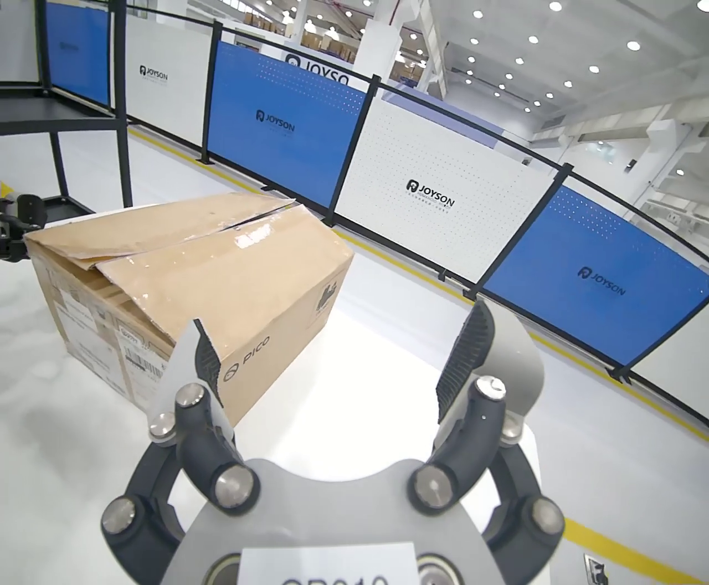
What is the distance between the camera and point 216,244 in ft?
0.979

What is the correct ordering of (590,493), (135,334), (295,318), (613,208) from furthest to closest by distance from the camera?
1. (613,208)
2. (590,493)
3. (295,318)
4. (135,334)

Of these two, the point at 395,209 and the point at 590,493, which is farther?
the point at 395,209

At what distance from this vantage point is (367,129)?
2090 millimetres

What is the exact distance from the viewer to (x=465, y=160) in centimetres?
196.2

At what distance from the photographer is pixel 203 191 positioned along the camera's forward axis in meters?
2.112

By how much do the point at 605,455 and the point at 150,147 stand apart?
13.745ft

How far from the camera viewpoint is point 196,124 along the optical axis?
2467 mm

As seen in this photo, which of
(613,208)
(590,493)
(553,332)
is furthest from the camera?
(553,332)

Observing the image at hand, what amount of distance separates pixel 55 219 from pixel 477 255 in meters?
2.548

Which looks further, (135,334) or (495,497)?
(495,497)

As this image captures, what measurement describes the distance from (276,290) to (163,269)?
4.09 inches

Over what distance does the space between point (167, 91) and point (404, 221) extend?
2565mm

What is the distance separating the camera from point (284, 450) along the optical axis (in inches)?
13.05

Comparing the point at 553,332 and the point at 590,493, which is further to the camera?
the point at 553,332

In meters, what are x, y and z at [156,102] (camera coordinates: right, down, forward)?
(-1.843, -1.961, 2.465)

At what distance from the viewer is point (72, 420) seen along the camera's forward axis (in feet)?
0.904

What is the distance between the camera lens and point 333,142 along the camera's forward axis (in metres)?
2.201

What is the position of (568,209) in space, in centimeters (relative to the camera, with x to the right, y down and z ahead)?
(163.8, -67.7, 185.6)

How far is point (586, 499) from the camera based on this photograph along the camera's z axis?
3.938 feet

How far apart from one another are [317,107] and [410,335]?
1958mm

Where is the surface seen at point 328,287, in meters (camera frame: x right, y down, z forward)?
(-0.024, -0.016, 0.382)

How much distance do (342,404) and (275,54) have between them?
2828 millimetres
